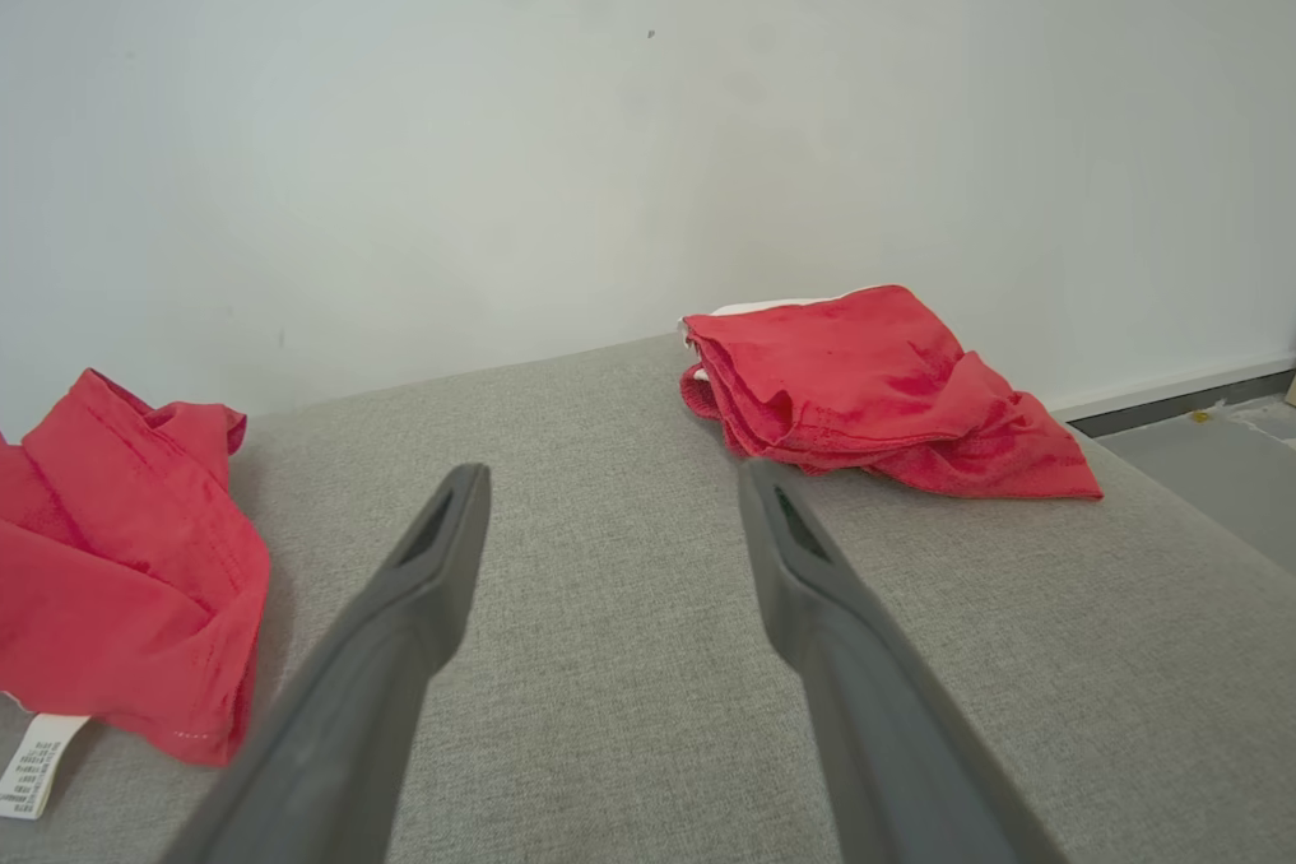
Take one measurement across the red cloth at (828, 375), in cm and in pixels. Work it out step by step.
Real size ≈ 16.7 cm
Endpoints: (698, 355), (1044, 409)
Size in pixels = √((1044 - 698)² + (409 - 355)²) = 350 px
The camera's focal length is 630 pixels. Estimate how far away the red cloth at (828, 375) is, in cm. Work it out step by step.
Distance = focal length · real size / size in pixels = 630 · 16.7 / 350 = 30.1 cm
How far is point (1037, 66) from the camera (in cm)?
60.0
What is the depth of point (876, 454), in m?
0.260
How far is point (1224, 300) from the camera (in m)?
0.793
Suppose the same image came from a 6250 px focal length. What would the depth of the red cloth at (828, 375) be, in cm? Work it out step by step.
Distance = focal length · real size / size in pixels = 6250 · 16.7 / 350 = 298.2 cm
